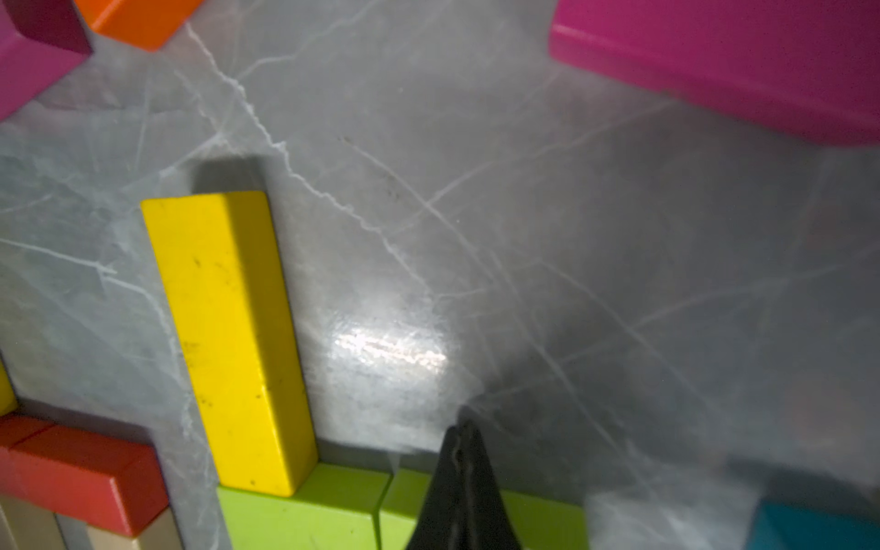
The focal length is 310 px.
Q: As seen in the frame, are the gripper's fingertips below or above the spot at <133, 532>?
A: In the frame, the gripper's fingertips are above the spot at <133, 532>.
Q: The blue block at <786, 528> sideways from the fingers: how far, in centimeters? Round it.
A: My estimate is 8 cm right.
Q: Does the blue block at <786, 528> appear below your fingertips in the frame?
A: Yes.
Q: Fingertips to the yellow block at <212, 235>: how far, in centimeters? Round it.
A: It's 9 cm.
